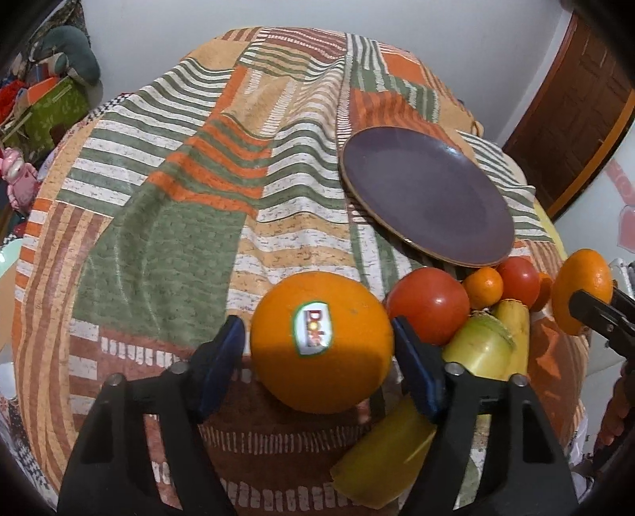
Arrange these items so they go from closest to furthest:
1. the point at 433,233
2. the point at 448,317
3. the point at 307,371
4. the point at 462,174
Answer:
1. the point at 307,371
2. the point at 448,317
3. the point at 433,233
4. the point at 462,174

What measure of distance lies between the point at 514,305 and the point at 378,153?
0.18m

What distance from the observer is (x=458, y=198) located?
8.77 inches

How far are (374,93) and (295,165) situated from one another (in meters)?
0.25

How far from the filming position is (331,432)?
3.82 inches

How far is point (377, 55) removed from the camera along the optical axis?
1.391 feet

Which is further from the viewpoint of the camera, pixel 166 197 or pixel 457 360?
pixel 166 197

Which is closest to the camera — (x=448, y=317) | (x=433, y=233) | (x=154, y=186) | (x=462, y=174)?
(x=448, y=317)

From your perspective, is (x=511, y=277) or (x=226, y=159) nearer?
(x=511, y=277)

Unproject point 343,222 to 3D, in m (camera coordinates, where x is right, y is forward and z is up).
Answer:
(0.018, 0.175, 0.024)

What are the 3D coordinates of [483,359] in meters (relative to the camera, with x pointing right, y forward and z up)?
(0.074, 0.083, -0.046)

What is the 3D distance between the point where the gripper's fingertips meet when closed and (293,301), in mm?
44

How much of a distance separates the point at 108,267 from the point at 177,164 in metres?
0.09

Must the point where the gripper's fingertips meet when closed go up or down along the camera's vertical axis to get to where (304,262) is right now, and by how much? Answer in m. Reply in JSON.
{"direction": "up", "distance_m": 0.031}

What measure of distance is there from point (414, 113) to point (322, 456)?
1.503 feet

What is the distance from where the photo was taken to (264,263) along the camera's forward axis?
0.15m

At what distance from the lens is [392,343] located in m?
0.10

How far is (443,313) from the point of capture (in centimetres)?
10.8

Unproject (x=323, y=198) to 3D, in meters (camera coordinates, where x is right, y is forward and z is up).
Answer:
(0.004, 0.182, 0.044)

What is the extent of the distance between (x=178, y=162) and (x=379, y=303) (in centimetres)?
17.1

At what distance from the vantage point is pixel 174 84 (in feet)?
0.71

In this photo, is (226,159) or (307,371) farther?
(226,159)

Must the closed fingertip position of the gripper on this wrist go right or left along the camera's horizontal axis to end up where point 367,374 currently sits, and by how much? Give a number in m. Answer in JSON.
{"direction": "right", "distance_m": 0.019}

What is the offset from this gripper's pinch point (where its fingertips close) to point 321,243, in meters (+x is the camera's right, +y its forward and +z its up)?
(0.002, 0.026, 0.043)

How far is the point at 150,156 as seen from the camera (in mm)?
180

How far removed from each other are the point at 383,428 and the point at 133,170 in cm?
26.7

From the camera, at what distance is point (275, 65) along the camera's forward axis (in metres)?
0.32
